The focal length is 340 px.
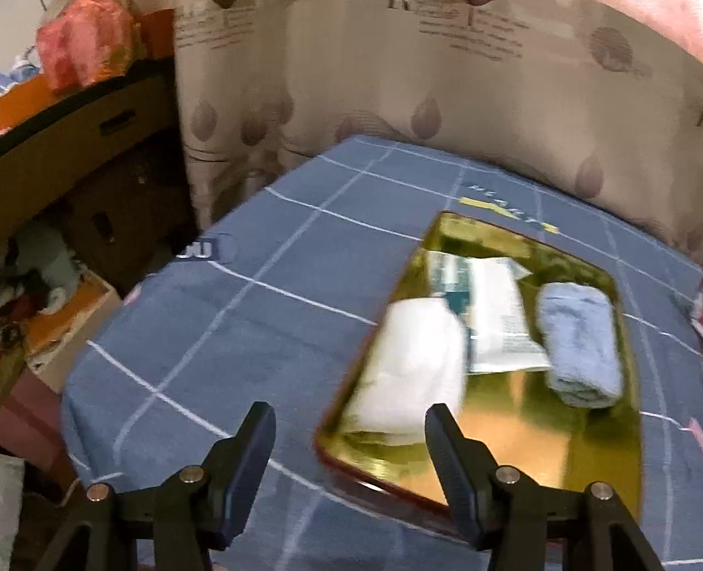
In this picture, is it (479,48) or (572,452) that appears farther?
(479,48)

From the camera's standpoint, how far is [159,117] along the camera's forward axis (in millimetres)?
605

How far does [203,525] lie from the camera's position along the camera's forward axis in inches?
2.17

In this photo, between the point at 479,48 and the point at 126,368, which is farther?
the point at 479,48

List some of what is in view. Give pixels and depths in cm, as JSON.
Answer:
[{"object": "rolled blue towel", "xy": [581, 345], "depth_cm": 19.3}, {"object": "gold-lined box", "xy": [545, 443], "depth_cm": 17.4}, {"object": "patterned curtain", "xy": [464, 83], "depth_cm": 43.6}, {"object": "rolled white towel", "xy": [409, 368], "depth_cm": 16.6}, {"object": "flat white packet", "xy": [496, 317], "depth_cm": 20.2}]

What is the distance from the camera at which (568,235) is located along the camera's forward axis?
37.7cm

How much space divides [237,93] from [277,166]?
181 millimetres

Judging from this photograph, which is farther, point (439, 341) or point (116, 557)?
point (439, 341)

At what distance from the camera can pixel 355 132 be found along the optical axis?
0.589 metres

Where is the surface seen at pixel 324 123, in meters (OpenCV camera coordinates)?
(-0.049, -0.309, 0.582)

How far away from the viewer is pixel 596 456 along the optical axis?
0.527ft

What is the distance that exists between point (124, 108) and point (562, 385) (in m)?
0.825

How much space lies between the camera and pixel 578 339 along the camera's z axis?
7.81 inches

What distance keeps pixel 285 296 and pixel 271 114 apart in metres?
0.542

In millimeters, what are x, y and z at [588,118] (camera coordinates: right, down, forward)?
(364, -271, 377)

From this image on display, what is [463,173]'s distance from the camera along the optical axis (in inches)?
18.91

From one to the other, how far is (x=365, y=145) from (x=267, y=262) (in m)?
0.335

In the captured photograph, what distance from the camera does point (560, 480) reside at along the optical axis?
6.05 inches
